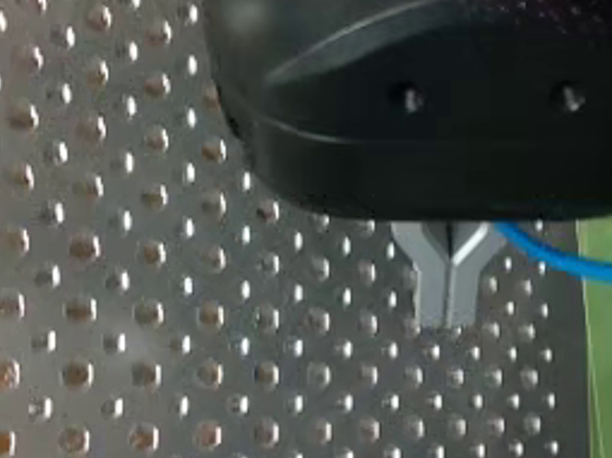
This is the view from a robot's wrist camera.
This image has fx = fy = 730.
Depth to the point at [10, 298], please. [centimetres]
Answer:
22.7
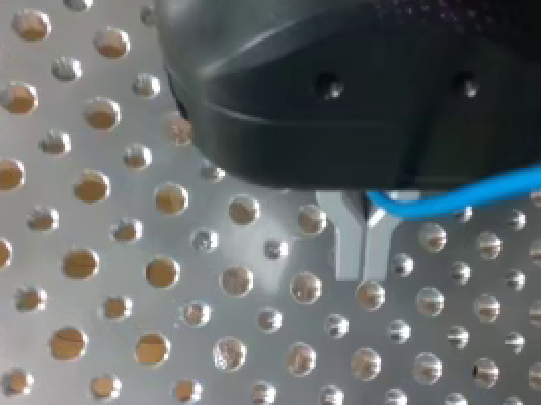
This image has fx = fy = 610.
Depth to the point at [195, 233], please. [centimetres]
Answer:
16.9
